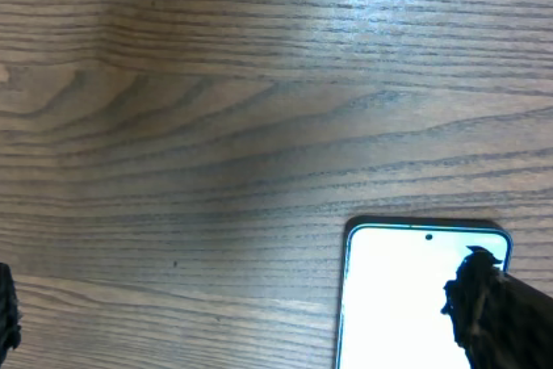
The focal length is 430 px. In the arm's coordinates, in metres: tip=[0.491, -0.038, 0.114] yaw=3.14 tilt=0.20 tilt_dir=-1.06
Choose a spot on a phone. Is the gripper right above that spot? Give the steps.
Phone: pixel (403, 252)
Going straight down, the gripper lands at: (245, 139)
Gap right in the image ≈ 0.080 m
Gap up in the image ≈ -0.054 m
Image right, in the arm's axes = (cos(yaw), sin(yaw)) = (cos(3.14), sin(3.14)) = (-1.000, 0.002)
Image up, in the arm's axes = (-sin(yaw), cos(yaw)) = (-0.002, -1.000)
Move = gap right × image right + gap up × image up = 0.080 × (-1.000, 0.002) + (-0.054) × (-0.002, -1.000) = (-0.080, 0.054) m
Target = tip + move = (0.491, -0.038) + (-0.080, 0.054) = (0.411, 0.016) m
Distance to move = √((-0.080)² + 0.054²) = 0.097 m
Lined up (within 0.02 m)? 0.097 ≥ 0.02, so no
